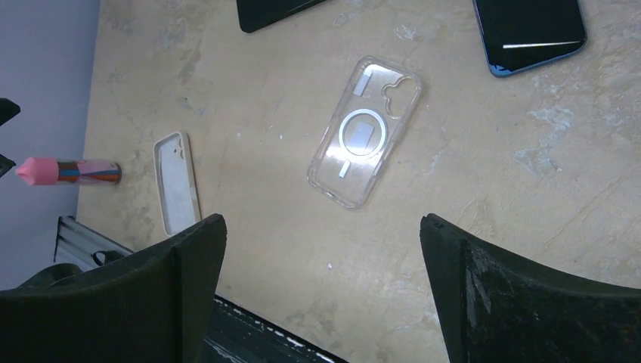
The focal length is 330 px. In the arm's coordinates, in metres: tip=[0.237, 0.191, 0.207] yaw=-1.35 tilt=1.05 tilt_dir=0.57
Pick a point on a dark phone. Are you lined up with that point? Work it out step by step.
Dark phone: at (533, 29)
Spot straight below the gripper: (429, 211)
Offset right in the picture ≈ 0.091 m
Offset up in the picture ≈ 0.151 m
Picture right, in the arm's axes = (cos(yaw), sin(yaw)) = (cos(-1.35), sin(-1.35)) = (0.219, -0.976)
Picture up, in the arm's axes = (-sin(yaw), cos(yaw)) = (0.976, 0.219)
Move = offset right × picture right + offset up × picture up = 0.091 × (0.219, -0.976) + 0.151 × (0.976, 0.219) = (0.167, -0.056) m
Target = tip + move = (0.237, 0.191) + (0.167, -0.056) = (0.404, 0.135) m
Length of the move = √(0.167² + (-0.056)²) = 0.176 m
Lined up (within 0.02 m)? 0.176 ≥ 0.02, so no
